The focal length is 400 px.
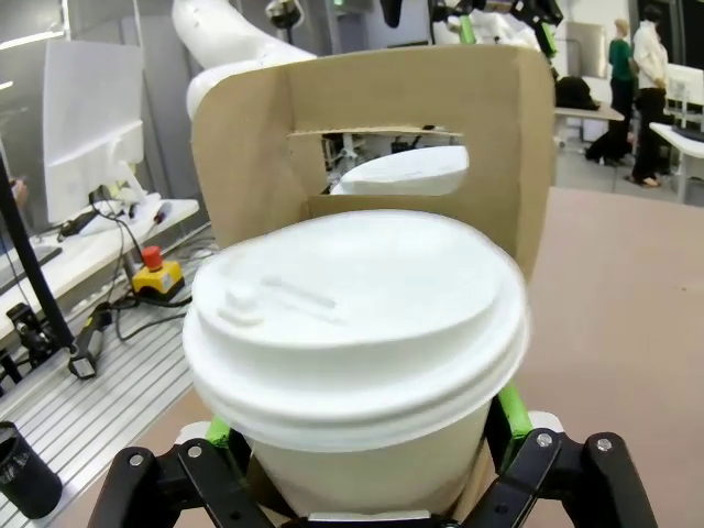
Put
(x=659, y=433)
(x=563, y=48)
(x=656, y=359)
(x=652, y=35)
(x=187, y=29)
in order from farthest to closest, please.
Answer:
(x=563, y=48)
(x=652, y=35)
(x=187, y=29)
(x=656, y=359)
(x=659, y=433)

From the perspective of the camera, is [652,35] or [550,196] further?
[652,35]

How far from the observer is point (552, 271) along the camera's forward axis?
41.1cm

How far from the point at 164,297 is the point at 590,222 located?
76.2 centimetres

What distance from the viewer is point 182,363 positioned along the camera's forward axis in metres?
0.577

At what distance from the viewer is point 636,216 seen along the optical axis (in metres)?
0.514

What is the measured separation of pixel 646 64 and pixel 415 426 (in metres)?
4.136

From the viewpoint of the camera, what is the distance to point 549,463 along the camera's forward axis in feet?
0.268

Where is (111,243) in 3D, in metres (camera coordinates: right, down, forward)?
(-0.536, -0.064, 0.783)

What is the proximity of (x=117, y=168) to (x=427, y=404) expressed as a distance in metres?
1.050

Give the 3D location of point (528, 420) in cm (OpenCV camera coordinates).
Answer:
(5.0, 4.3, 10.2)

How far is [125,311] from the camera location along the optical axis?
71.9 centimetres

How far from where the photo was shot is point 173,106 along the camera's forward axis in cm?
351.6

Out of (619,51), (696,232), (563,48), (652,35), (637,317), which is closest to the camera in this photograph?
(637,317)

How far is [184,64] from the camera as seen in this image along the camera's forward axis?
11.380 feet

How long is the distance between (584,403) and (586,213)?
39.0 cm

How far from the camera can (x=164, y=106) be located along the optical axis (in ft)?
11.214

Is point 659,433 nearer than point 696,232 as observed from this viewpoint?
Yes

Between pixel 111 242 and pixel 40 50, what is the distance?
8.276 ft

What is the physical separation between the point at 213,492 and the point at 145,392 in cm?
53.7

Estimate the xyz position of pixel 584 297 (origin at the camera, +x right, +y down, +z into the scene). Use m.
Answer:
(0.236, 0.026, 0.360)

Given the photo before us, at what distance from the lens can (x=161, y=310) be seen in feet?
2.341

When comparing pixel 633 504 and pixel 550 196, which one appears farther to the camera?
pixel 550 196
